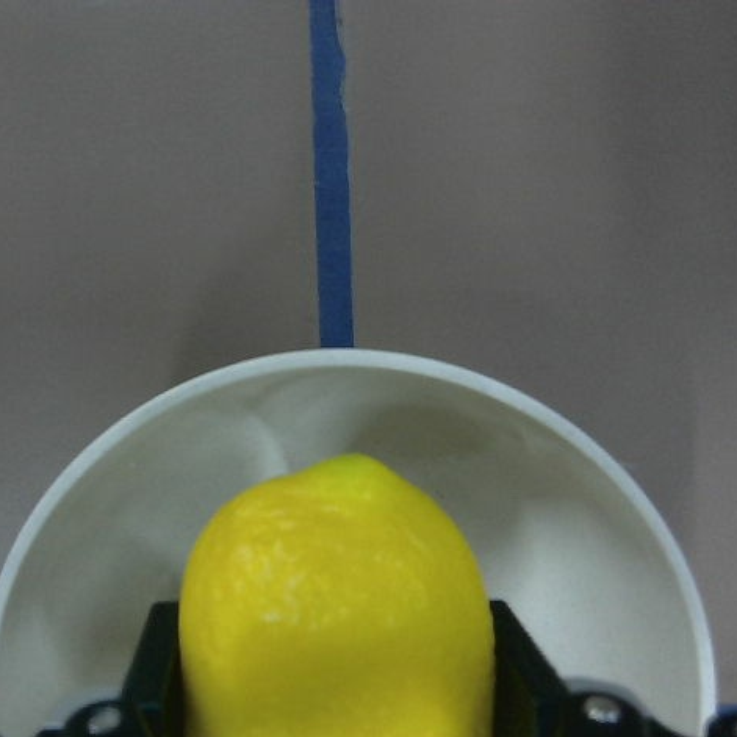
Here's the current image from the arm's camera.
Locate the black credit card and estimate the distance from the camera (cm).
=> I can't answer that: there isn't a black credit card in the photo.
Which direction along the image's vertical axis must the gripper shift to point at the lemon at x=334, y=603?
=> The gripper should go up.
